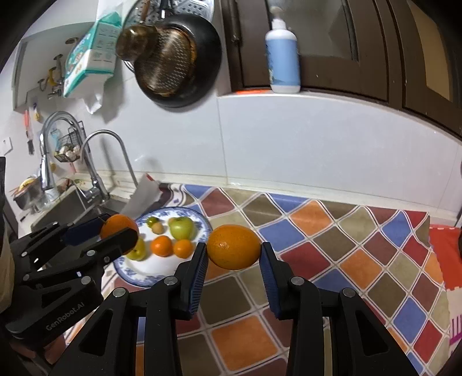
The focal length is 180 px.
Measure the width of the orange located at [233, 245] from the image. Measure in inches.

Maybe 1.4in.

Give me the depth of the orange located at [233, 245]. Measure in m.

The orange located at [233, 245] sits about 0.109m away.

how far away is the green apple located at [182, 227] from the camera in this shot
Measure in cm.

Close to 31.9cm.

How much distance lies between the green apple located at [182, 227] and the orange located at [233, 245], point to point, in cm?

About 23.2cm apart.

